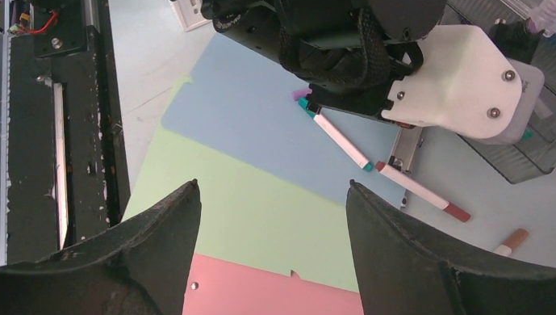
is pixel x=261, y=5 nearer to camera compared to pixel x=87, y=248
Answer in JSON. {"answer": false}
Pixel x=548, y=86 nearer to the lens than pixel x=57, y=234? Answer in JSON. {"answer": true}
Range to pixel x=18, y=237 (cm)? Answer in JSON. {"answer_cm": 40.3}
Camera-to-pixel x=400, y=111 range (cm)? Answer in JSON. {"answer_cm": 20.9}
What's the 3D distance pixel x=261, y=5 to pixel x=18, y=237 (cm)? Answer in JSON. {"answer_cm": 41.3}
depth of pixel x=474, y=53
Measure in cm. Answer in JSON. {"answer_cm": 17.6}
Work out how far pixel x=474, y=53 is from pixel x=87, y=248. Measure in cm. Answer in JSON. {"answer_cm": 18.8}
